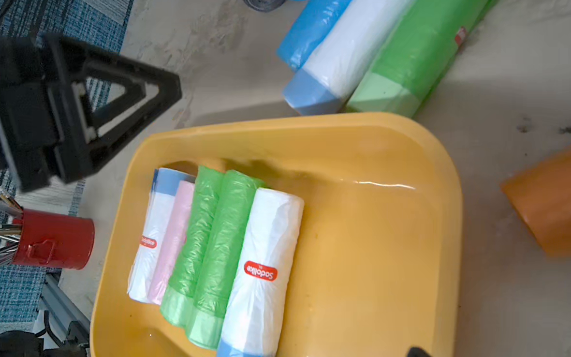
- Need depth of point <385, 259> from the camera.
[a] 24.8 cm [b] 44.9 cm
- a
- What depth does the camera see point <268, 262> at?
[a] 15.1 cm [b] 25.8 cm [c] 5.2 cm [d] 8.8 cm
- b
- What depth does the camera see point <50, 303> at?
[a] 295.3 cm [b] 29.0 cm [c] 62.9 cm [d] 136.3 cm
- c
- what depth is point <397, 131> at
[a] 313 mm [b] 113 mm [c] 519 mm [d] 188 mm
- d
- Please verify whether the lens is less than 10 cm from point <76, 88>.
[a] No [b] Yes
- a
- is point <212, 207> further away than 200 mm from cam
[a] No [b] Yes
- b
